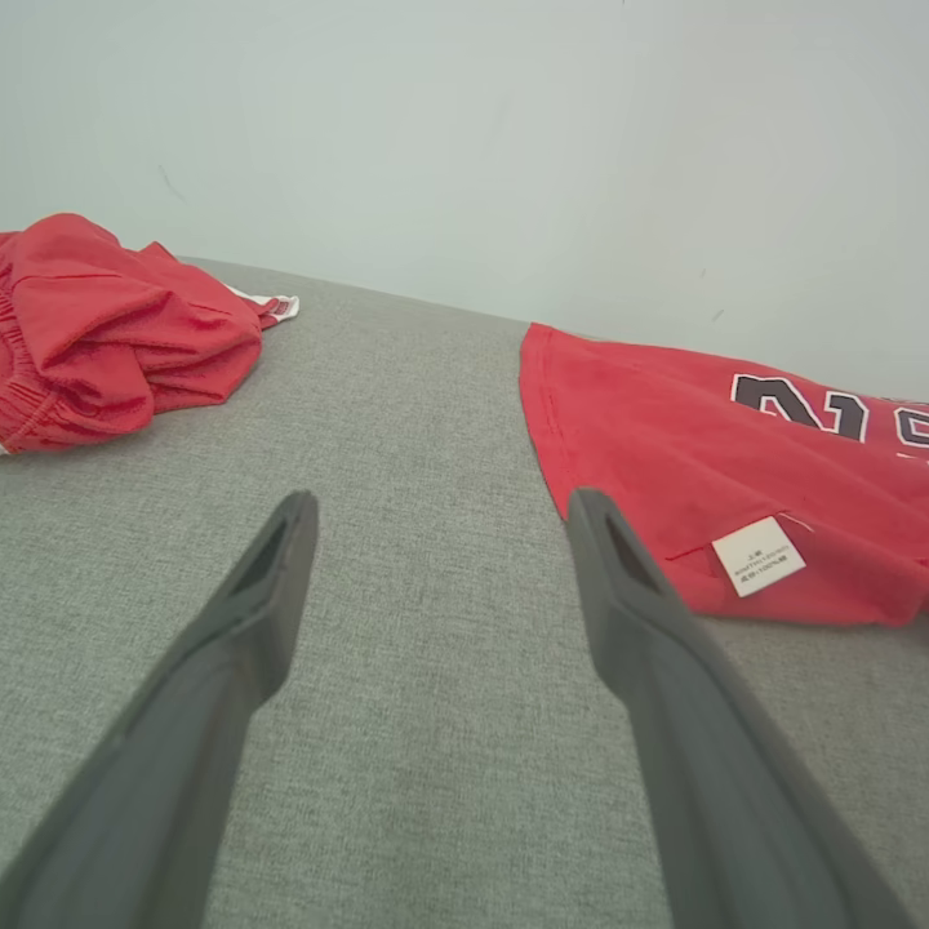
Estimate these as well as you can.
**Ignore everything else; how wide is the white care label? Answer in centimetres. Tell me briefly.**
About 2.5 centimetres.

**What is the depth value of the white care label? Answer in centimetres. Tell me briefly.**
Somewhere near 23.4 centimetres.

